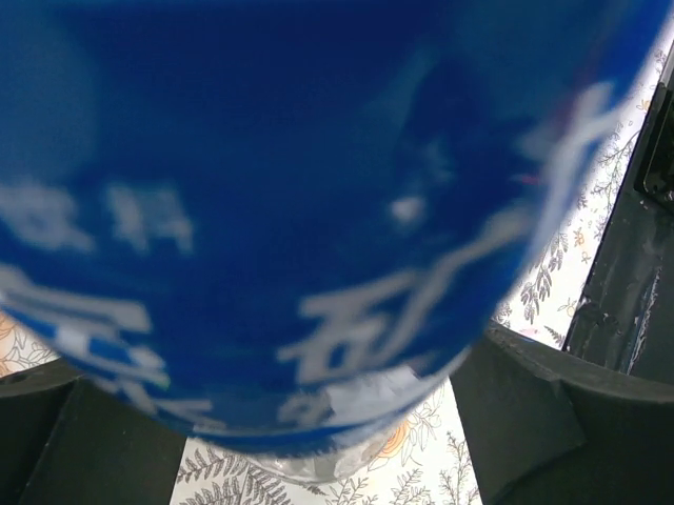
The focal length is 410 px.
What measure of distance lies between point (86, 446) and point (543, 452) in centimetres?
9.1

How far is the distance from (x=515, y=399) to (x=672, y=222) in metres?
0.42

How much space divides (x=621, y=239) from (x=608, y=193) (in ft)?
0.14

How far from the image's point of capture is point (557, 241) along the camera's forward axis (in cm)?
34.4

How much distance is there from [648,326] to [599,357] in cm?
6.1

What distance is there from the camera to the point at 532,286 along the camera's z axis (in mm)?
330

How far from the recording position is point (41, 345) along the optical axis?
8.88 inches

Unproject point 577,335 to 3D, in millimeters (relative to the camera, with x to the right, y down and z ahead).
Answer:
(208, 66, 341)

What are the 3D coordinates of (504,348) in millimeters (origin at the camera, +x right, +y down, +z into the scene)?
(41, 22, 96)

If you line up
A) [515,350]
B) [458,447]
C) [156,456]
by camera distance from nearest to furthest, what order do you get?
1. [515,350]
2. [156,456]
3. [458,447]

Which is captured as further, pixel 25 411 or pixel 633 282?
pixel 633 282

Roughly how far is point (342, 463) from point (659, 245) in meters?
0.35

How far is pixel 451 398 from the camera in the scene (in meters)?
0.29

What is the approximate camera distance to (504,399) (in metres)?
0.10

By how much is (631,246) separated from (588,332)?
0.320ft

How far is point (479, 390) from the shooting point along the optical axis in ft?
0.36

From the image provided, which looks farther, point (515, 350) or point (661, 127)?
point (661, 127)

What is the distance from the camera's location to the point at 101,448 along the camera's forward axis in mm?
86

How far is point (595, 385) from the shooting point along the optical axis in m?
0.07

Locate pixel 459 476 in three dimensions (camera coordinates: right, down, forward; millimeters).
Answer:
(92, 154, 287)

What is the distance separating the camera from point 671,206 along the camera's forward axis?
1.275ft

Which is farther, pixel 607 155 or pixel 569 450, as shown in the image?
pixel 607 155

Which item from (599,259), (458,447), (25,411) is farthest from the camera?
(599,259)
